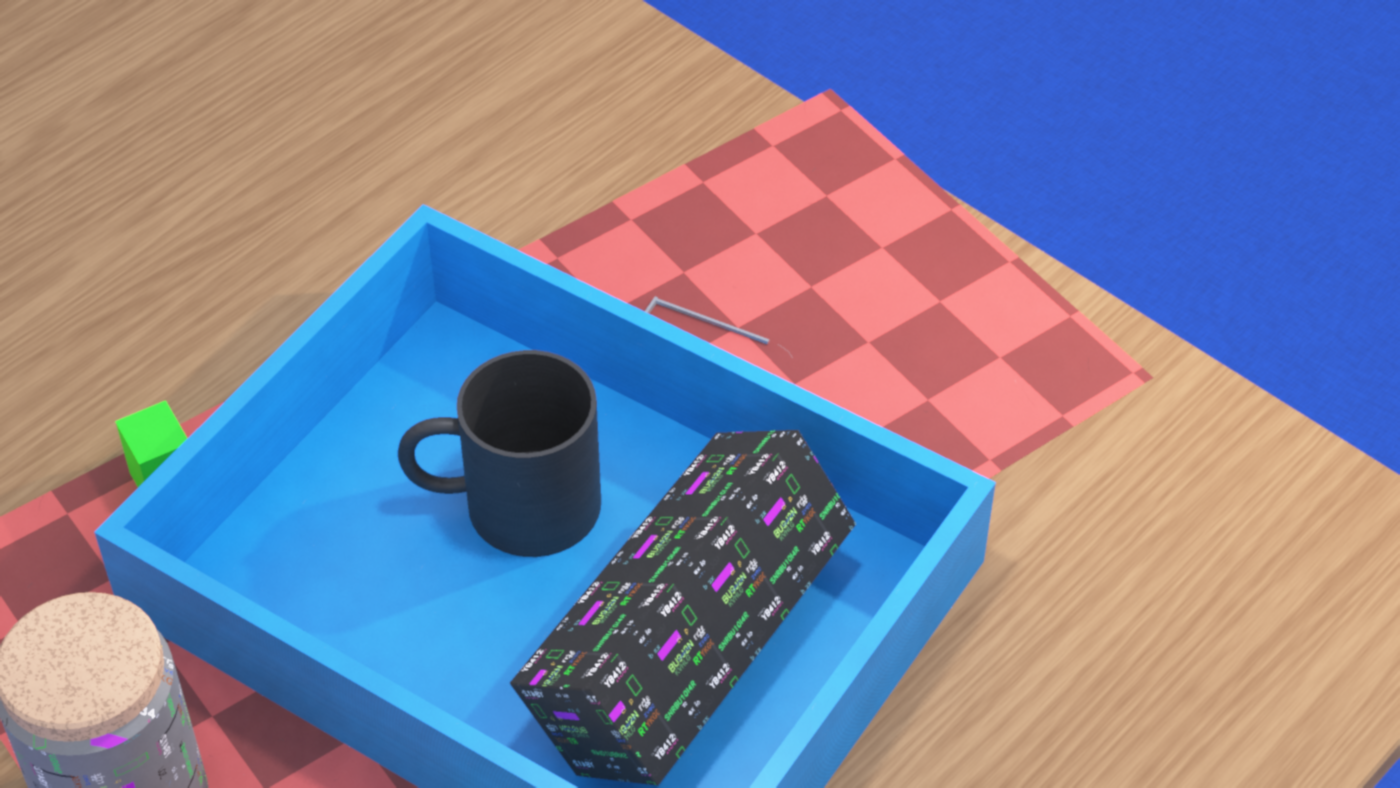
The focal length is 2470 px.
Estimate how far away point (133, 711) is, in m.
1.213
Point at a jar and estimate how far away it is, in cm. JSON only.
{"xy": [95, 699], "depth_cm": 120.8}
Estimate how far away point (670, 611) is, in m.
1.307
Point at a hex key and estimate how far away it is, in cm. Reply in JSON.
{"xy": [705, 319], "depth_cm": 155.9}
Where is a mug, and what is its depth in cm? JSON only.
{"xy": [521, 420], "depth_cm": 146.2}
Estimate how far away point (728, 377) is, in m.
1.443
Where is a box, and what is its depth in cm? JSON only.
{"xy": [684, 606], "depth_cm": 131.4}
